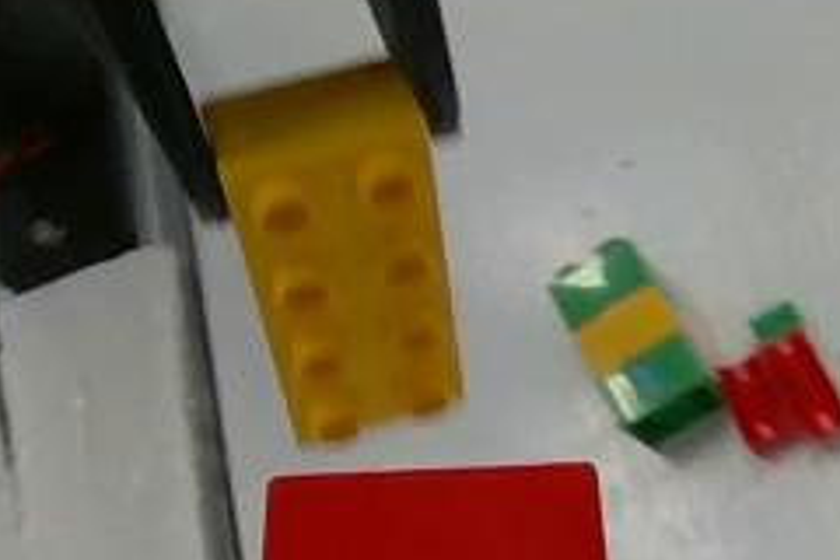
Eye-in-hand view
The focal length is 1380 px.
<question>How far should the jaws open to grab the yellow brick @ (323, 159)?
a. 0.05 metres b. 0.19 metres c. 0.03 metres d. 0.10 metres</question>
<answer>c.</answer>
<question>Estimate the distance between the camera and the yellow brick @ (323, 159).
a. 0.49 metres b. 0.31 metres c. 0.12 metres d. 0.19 metres</question>
<answer>d.</answer>
<question>Check the length of the yellow brick @ (323, 159).
a. 0.09 metres b. 0.06 metres c. 0.04 metres</question>
<answer>b.</answer>
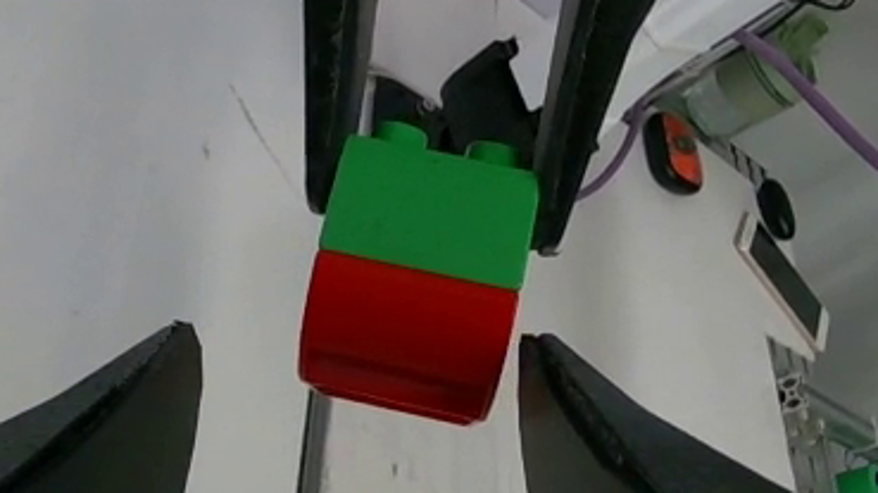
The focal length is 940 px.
<question>How far should the jaws open to grab the green brick @ (408, 206) in m? Round it.</question>
<answer>0.02 metres</answer>
<question>Estimate the distance between the camera and the green brick @ (408, 206).
a. 0.14 metres b. 0.75 metres c. 0.43 metres d. 0.25 metres</question>
<answer>a.</answer>
<question>Check the length of the green brick @ (408, 206). In m, please. Round it.</question>
<answer>0.03 metres</answer>
